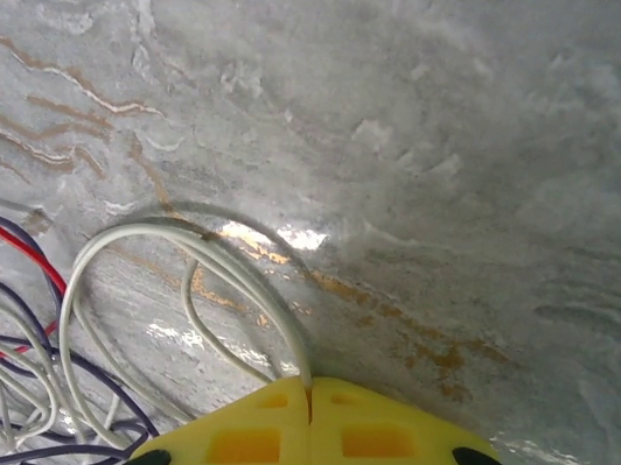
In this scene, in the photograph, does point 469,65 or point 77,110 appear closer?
point 469,65

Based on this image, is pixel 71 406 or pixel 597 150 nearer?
pixel 597 150

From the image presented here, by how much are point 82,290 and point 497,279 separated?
0.097 m

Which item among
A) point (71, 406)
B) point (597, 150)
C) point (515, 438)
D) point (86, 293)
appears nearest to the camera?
point (597, 150)

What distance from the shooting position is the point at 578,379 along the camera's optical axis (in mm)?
69

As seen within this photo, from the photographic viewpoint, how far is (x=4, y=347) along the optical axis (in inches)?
5.49

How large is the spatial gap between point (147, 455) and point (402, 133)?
0.058 m

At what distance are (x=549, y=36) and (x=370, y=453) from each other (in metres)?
0.065

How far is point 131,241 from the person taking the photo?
0.098 meters

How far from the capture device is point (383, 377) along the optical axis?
0.277 feet

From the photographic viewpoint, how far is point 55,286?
11.6cm

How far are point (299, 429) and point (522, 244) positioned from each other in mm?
43

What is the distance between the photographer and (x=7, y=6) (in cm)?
8.4

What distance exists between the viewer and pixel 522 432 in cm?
7.7

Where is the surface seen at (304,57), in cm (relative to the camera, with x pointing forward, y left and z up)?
(6.5, 0.1, 2.5)

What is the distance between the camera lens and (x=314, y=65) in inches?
2.57

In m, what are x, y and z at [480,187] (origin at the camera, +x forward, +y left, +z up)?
(0.063, -0.023, 0.006)

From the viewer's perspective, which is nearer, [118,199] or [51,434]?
[118,199]

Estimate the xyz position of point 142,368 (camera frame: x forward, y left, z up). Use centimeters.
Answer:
(11.7, 4.3, -3.5)

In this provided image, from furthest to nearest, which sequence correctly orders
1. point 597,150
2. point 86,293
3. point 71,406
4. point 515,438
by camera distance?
point 71,406, point 86,293, point 515,438, point 597,150

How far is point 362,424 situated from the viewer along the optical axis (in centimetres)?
7.2

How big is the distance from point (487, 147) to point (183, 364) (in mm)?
84

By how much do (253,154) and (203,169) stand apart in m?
0.011
